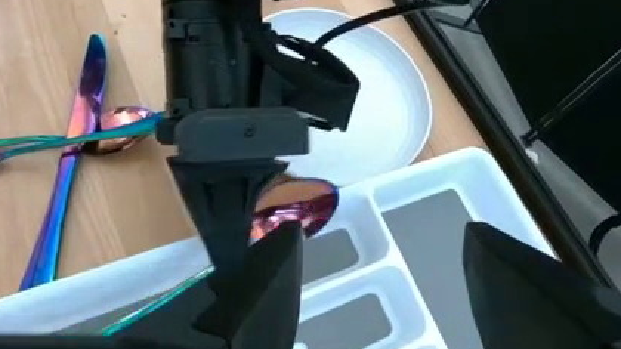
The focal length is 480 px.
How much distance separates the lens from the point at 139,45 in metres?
0.44

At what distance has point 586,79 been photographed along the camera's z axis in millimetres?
1380

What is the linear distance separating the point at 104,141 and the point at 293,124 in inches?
8.90

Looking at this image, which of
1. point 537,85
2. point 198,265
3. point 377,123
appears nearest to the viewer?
point 198,265

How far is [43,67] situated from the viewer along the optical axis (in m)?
0.41

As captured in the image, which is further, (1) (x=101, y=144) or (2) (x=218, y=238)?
(1) (x=101, y=144)

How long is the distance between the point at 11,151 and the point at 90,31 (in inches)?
5.18

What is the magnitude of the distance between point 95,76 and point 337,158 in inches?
8.53

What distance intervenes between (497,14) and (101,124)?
159.9 centimetres

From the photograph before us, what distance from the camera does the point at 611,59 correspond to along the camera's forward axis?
1292 mm

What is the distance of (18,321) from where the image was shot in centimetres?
29.5

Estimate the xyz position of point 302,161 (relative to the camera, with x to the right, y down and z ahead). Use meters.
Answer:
(-0.006, -0.011, 0.419)

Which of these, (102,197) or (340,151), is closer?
(102,197)

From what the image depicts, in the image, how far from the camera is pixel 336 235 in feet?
1.30

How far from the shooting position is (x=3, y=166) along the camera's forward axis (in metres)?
0.37

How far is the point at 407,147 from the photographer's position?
0.44 metres

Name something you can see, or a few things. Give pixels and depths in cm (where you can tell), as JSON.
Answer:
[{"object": "spoon", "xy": [296, 212]}, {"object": "round white plate", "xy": [383, 95], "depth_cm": 46.7}]

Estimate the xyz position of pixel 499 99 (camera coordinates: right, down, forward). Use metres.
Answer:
(0.672, -0.266, 1.655)
